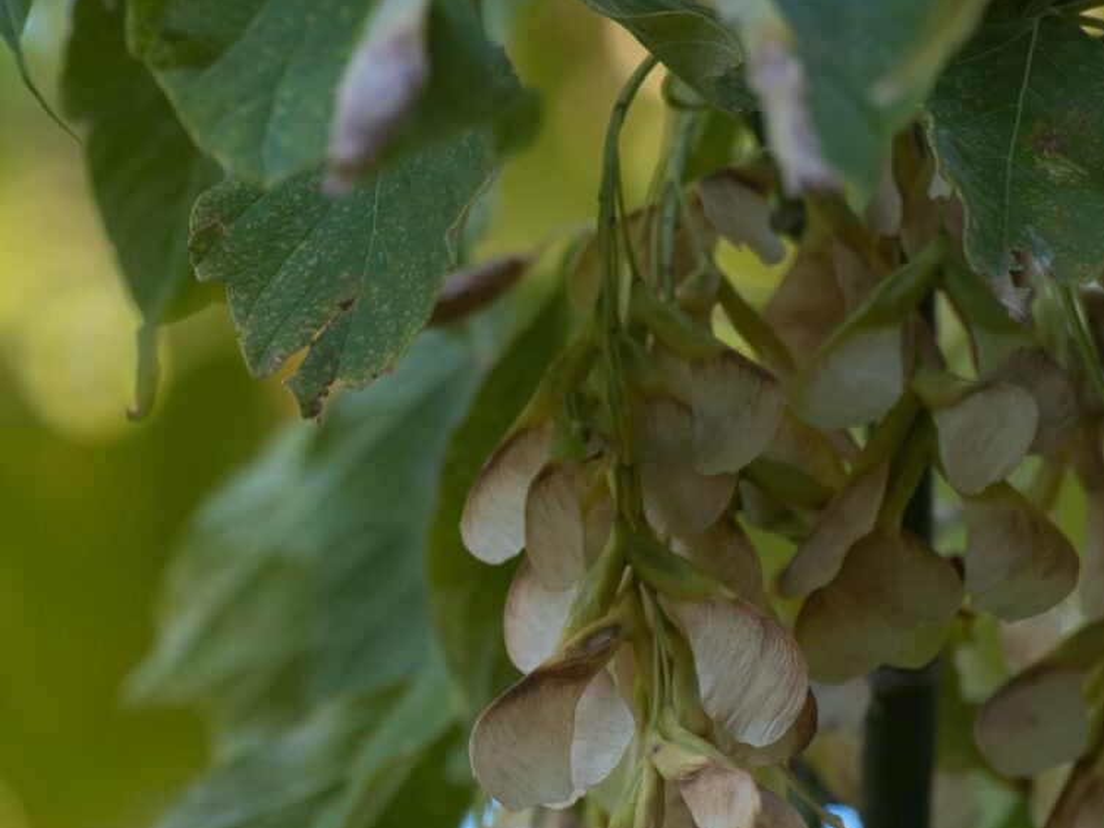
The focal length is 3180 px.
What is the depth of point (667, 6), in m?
0.44
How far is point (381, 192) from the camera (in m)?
0.44
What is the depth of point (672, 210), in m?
0.51
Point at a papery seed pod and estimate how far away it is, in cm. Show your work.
Pixel: (554, 730)
Edges: (493, 796), (619, 632)
Size in the image = sqrt((619 - 493)**2 + (796 - 632)**2) = 207 px
True size ~ 2.8 cm
Distance = focal length * true size / size in the image = 3180 * 2.8 / 207 = 43.0 cm
